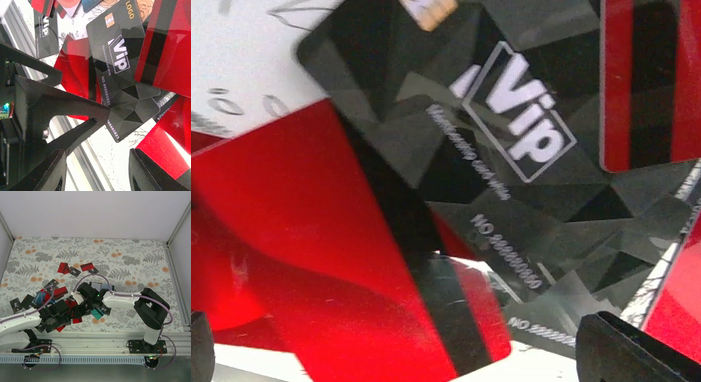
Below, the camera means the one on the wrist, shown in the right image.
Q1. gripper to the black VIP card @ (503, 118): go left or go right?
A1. Should be right.

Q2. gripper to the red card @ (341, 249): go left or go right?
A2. Should be left.

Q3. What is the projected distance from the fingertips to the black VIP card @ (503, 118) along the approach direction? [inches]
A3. About 0.9 inches.

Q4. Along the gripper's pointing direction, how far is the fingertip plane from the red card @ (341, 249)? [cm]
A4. 1.5 centimetres from the fingertips.

